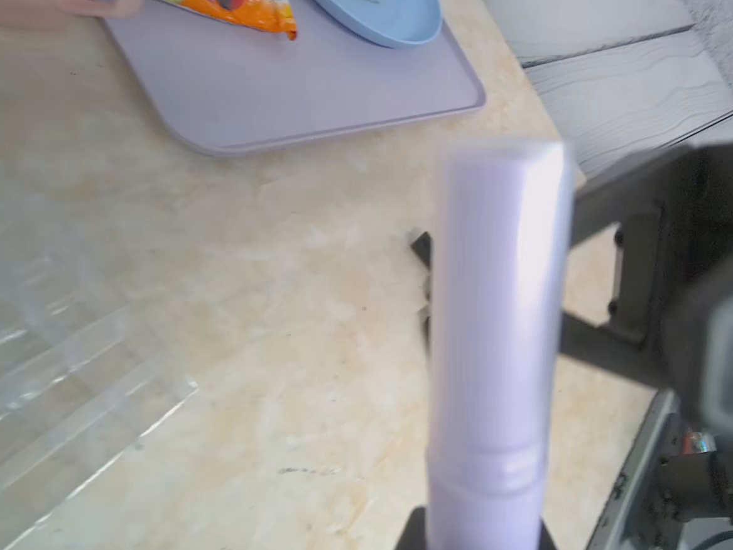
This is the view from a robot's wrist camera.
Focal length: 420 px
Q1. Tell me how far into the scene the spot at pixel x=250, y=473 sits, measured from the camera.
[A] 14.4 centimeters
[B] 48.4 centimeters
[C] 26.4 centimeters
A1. C

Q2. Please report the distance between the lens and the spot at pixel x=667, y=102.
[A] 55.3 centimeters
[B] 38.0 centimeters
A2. A

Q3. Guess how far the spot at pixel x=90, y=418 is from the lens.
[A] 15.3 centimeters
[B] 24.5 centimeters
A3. B

